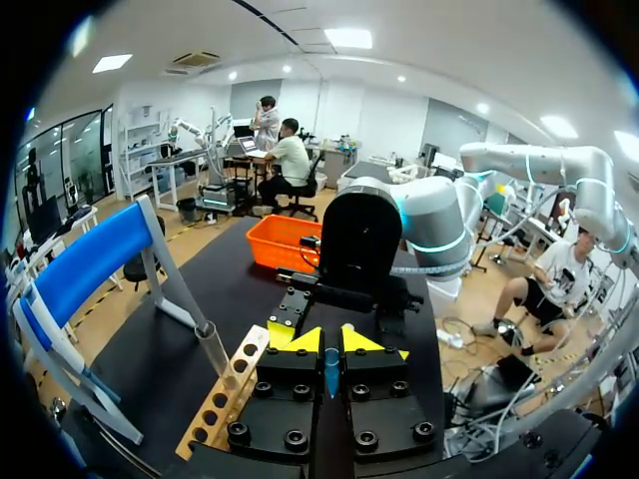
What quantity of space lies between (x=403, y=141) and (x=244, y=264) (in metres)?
5.058

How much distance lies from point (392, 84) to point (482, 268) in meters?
4.199

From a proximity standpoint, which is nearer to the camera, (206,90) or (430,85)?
(430,85)

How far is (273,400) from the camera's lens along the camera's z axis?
0.062 meters

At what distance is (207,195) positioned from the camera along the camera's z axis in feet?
7.738

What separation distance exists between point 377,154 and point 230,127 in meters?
3.396

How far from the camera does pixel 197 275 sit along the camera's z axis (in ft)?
1.569

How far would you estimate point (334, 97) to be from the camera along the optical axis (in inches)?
159.21

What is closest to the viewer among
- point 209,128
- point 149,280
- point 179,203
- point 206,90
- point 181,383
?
point 181,383

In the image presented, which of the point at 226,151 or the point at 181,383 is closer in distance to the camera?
the point at 181,383

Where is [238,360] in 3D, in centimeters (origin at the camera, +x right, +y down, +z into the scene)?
(-12.7, 15.3, 24.5)

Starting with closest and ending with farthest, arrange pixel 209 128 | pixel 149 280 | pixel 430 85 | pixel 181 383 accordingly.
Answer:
pixel 181 383, pixel 149 280, pixel 209 128, pixel 430 85

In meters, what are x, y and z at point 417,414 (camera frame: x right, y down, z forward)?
(0.030, 0.057, 0.052)

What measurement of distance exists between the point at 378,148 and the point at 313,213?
303.7cm

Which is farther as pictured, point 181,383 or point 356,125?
point 356,125

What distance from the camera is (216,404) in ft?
0.774

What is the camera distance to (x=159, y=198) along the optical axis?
245.6 cm

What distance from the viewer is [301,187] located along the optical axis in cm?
227.4

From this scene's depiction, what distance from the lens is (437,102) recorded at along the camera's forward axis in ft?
12.062

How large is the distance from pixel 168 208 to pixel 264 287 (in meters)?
3.067

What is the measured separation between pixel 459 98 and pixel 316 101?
3393 mm

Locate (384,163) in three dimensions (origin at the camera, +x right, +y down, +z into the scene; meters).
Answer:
(0.881, -1.394, 3.134)

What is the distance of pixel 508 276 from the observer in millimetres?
2179
